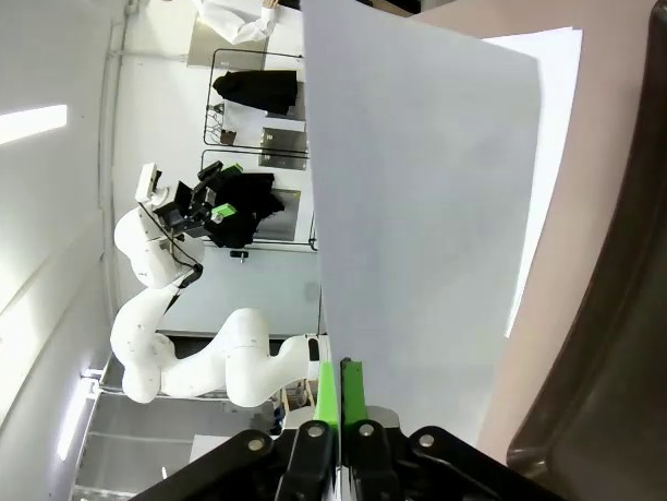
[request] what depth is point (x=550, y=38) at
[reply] 0.29 m
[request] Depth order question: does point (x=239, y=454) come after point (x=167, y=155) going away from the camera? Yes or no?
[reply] no
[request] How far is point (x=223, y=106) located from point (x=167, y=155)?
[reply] 0.85 m
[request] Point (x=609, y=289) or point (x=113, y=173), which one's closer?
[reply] point (x=609, y=289)
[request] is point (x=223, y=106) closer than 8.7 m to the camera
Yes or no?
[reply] yes
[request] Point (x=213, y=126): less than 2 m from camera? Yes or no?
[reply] no
